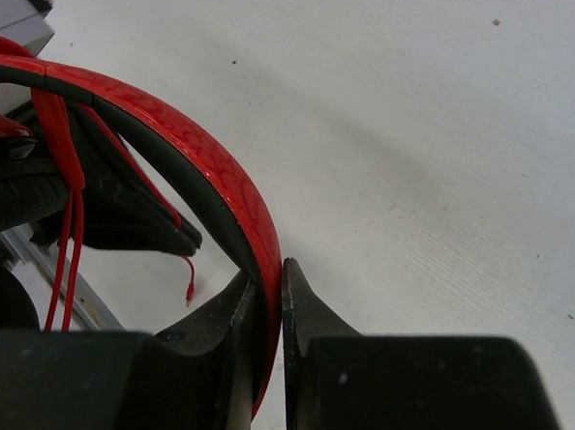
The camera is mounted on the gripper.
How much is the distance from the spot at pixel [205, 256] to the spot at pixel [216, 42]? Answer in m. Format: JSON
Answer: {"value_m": 0.254}
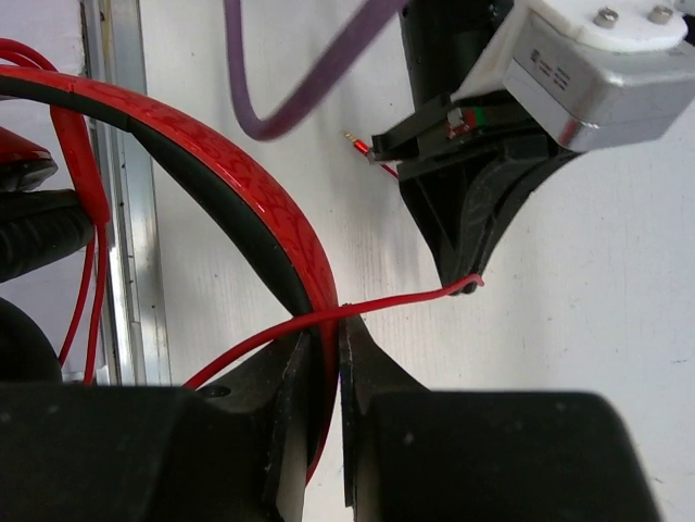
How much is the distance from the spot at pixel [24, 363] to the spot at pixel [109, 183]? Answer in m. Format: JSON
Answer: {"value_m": 0.195}
